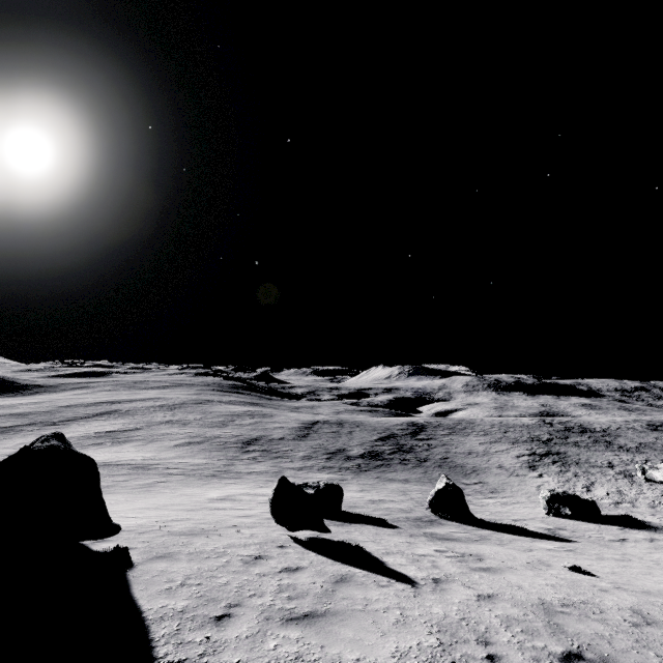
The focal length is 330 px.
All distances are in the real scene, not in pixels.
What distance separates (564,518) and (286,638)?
22.3 meters

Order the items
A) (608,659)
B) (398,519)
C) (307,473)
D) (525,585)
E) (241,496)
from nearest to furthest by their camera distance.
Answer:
(608,659), (525,585), (398,519), (241,496), (307,473)

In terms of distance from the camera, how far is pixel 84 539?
710 centimetres

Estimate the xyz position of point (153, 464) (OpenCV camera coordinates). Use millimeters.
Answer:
(-14948, 11200, 27891)

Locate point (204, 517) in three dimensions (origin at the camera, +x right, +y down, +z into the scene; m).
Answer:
(-4.95, 7.25, 12.92)

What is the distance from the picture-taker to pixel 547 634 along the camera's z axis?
570cm

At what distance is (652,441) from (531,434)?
18041 mm

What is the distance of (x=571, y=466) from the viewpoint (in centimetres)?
3925

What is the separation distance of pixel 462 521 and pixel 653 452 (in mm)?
49098

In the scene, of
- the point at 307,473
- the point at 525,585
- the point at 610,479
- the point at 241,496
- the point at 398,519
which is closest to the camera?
the point at 525,585

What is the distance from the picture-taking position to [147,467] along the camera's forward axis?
26.5 metres

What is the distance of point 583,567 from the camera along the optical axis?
10703 mm

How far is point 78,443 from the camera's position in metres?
42.7

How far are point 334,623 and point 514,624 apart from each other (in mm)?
3307

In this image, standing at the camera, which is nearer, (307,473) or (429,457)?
(307,473)

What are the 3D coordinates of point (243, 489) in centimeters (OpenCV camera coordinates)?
(-580, 1046, 2195)

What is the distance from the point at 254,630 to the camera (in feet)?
16.5

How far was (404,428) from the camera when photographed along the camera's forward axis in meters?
58.0

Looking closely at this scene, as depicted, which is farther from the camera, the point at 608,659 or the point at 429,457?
the point at 429,457

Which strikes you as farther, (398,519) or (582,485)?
(582,485)

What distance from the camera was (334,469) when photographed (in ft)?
112

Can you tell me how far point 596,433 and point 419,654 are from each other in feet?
234

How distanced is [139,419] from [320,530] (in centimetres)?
6272
